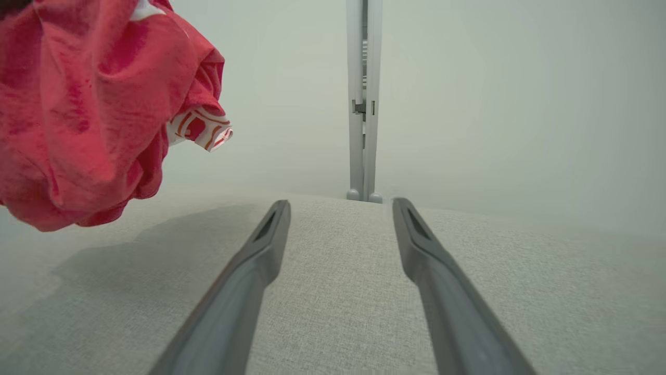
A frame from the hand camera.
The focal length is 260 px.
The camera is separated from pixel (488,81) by 0.575 meters.
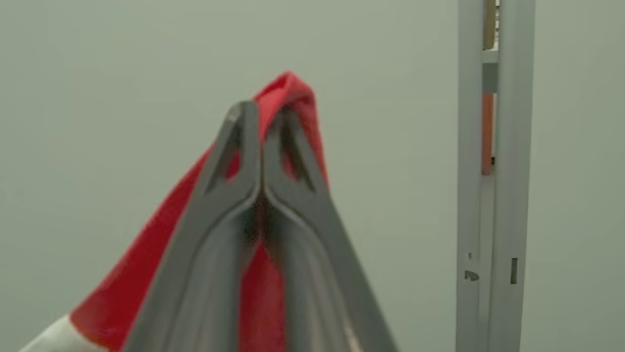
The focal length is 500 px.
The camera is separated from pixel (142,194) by 0.640 meters.
